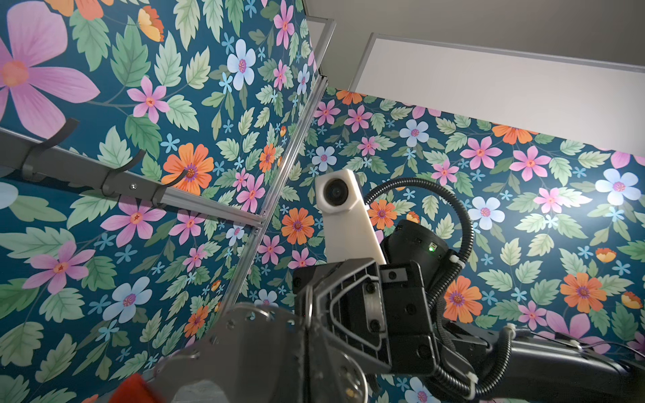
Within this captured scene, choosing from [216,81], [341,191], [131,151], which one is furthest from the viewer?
[216,81]

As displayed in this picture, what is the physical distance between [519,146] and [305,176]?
64.4 cm

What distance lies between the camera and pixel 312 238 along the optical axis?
754mm

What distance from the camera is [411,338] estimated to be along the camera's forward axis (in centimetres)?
14.4

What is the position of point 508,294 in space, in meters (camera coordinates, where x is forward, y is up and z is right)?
(0.593, -0.223, 0.527)

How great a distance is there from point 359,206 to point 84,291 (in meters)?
0.47

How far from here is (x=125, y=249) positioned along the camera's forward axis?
0.41 metres

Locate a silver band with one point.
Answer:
[214,210]

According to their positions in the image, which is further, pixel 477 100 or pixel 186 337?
pixel 477 100

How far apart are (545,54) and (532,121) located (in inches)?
8.48

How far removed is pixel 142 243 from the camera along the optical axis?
0.43 meters

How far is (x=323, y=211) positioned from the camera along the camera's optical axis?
0.654 ft

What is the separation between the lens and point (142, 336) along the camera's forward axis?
0.50 metres

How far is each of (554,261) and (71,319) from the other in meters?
1.04

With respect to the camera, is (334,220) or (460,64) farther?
(460,64)

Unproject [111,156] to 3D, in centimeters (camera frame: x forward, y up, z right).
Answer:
(33.8, 6.7, -29.6)

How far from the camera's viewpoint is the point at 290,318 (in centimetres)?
9.6

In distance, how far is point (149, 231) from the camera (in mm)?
439
